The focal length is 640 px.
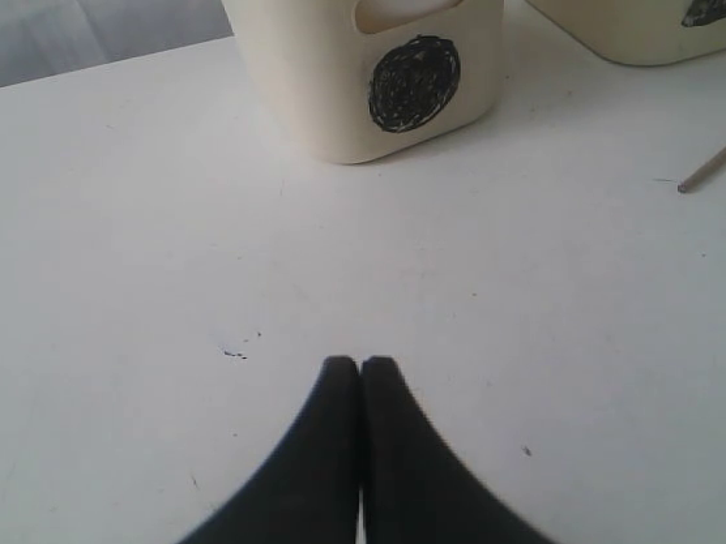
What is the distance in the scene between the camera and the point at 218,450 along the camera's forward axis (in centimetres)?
30.1

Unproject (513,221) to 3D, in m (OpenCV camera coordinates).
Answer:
(0.092, -0.031, 0.393)

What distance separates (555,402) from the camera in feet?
0.959

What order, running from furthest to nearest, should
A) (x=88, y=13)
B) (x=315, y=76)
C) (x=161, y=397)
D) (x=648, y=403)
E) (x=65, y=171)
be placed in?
(x=88, y=13)
(x=65, y=171)
(x=315, y=76)
(x=161, y=397)
(x=648, y=403)

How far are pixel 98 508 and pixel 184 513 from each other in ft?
0.134

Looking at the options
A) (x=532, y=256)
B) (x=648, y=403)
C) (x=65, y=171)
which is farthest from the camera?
(x=65, y=171)

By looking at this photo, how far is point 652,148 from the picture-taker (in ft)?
1.394

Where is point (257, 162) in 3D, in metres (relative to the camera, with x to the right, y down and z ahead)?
(-0.081, -0.085, 0.492)

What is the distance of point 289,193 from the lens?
1.486ft

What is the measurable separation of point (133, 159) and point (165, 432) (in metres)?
0.286

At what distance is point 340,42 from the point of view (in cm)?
38.3

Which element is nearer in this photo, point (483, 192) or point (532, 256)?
point (532, 256)

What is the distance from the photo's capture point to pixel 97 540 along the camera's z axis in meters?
0.275

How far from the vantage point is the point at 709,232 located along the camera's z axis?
14.14 inches

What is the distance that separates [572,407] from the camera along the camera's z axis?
0.289 m

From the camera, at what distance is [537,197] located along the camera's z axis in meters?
0.407

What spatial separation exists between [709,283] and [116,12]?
0.655m

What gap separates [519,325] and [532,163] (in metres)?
0.149

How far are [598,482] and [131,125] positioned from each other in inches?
18.98

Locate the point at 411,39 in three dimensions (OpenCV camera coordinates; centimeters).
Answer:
(3.1, -14.7, 40.1)

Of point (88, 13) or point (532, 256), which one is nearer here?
point (532, 256)

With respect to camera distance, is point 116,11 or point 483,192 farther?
point 116,11

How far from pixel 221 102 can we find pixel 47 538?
0.400 meters
